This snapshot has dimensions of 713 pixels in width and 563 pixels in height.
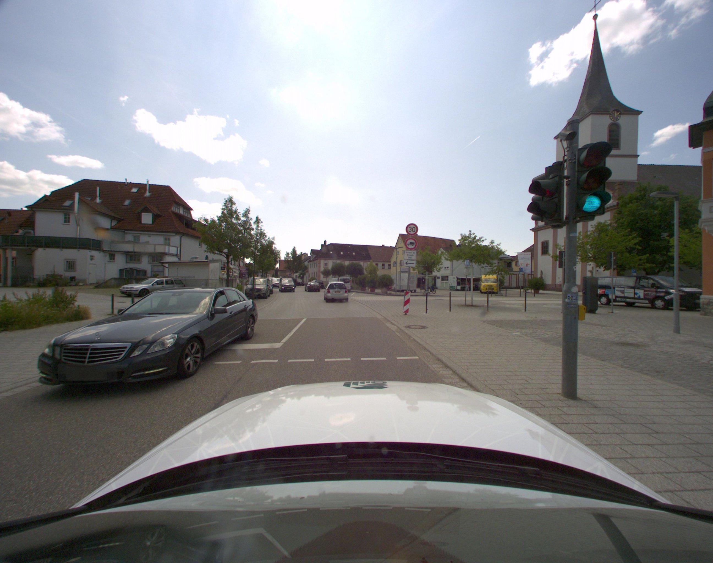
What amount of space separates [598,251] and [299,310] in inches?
768

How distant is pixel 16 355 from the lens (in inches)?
218

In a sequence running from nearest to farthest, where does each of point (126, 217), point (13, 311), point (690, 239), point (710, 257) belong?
point (13, 311) < point (710, 257) < point (690, 239) < point (126, 217)

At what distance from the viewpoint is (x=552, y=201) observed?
3.39m

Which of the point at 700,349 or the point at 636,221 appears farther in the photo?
the point at 636,221

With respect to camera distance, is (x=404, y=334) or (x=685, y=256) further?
(x=685, y=256)

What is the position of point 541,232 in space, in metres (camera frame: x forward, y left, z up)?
(48.71, -32.86, 8.57)

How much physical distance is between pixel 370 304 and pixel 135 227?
33659 millimetres

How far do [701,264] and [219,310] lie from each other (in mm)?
19983

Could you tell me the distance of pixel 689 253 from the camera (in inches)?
705

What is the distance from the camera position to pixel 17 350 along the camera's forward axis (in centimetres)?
591

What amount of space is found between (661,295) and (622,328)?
10.7 metres

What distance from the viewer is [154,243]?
1327 inches

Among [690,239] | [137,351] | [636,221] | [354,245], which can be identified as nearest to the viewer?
[137,351]

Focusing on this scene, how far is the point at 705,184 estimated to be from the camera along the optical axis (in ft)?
38.7

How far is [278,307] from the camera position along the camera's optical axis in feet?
54.4

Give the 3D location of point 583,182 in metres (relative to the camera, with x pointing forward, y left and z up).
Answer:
(3.22, -2.68, 1.16)

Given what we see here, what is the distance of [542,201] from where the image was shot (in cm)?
338

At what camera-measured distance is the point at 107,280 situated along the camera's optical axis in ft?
98.6

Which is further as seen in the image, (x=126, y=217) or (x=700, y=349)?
(x=126, y=217)

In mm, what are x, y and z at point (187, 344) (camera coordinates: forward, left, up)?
(4360, 2849, -1041)

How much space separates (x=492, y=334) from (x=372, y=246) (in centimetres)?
7145

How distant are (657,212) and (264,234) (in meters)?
39.0
